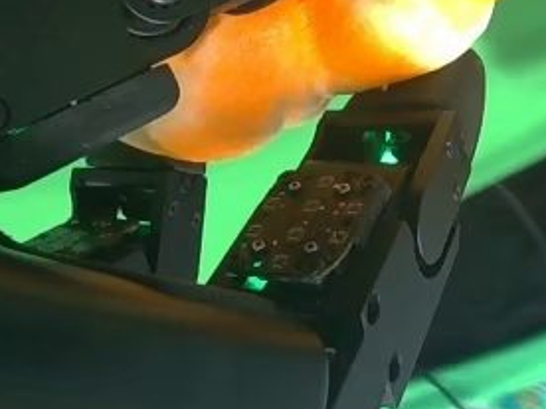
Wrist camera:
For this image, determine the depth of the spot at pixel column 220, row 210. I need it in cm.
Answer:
37.9 centimeters
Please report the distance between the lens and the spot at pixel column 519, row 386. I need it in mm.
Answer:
811 millimeters
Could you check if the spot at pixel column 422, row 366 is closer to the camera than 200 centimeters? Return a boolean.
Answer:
true
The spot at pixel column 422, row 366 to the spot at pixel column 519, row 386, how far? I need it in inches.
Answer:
4.1 inches
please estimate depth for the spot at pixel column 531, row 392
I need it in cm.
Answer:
84.7 centimeters
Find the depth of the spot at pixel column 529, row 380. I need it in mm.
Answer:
809 millimeters
